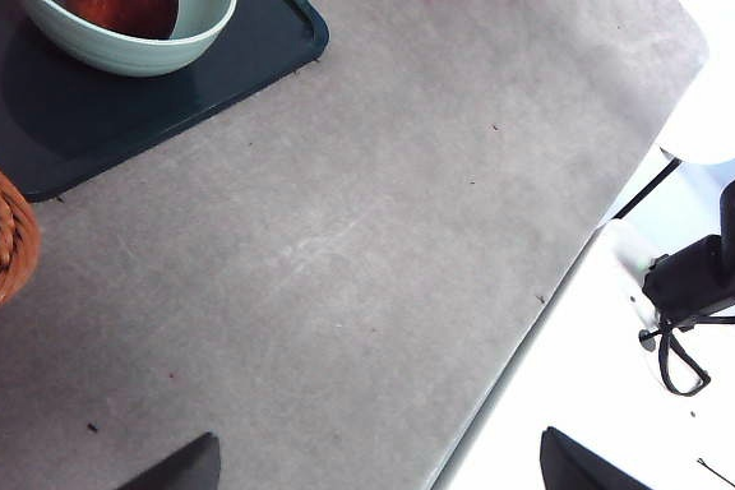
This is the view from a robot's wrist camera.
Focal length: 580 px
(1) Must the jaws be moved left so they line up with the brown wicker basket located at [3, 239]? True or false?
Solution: true
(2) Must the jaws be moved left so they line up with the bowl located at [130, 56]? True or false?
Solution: true
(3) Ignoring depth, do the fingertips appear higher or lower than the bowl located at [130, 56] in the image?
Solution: In the image, the fingertips appear lower than the bowl located at [130, 56].
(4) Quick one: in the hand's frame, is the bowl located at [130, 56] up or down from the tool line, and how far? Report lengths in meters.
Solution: It's 0.087 m up in the gripper's frame.
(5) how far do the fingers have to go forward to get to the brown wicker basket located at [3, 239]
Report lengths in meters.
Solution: Roughly 0.117 m ahead of the tips.
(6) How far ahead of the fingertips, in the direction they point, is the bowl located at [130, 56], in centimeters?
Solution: About 23.0 cm, forward only.
